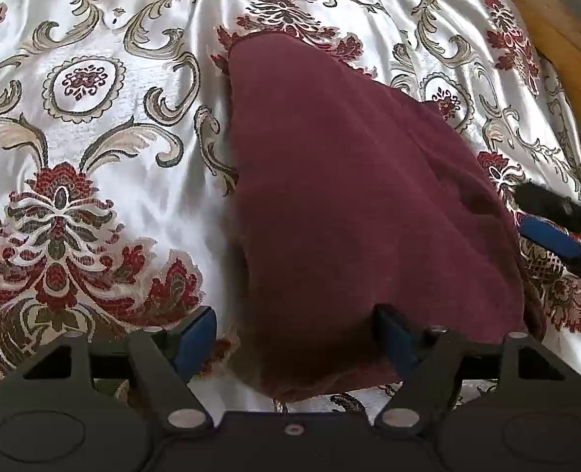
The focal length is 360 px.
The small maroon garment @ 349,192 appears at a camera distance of 18 centimetres.
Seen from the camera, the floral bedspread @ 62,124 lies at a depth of 20 centimetres.
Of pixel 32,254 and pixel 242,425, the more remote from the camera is pixel 32,254.
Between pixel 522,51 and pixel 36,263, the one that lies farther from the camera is pixel 522,51.
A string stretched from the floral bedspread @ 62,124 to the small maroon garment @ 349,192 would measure 19 centimetres.
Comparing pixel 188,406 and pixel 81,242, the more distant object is pixel 81,242.
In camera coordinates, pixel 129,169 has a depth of 21 centimetres.
